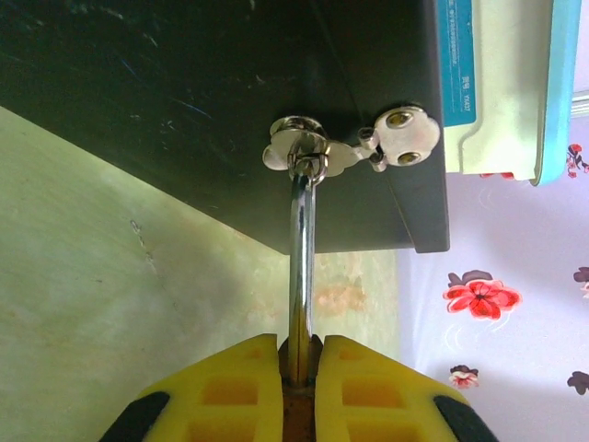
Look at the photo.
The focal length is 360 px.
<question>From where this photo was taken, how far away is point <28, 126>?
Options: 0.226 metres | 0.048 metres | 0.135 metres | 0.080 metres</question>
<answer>0.080 metres</answer>
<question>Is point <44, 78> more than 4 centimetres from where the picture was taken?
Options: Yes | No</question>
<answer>Yes</answer>
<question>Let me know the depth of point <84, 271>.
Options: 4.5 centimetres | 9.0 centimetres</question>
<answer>9.0 centimetres</answer>
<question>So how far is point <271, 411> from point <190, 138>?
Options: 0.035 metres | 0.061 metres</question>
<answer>0.061 metres</answer>
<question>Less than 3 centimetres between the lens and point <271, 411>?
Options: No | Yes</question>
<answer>No</answer>
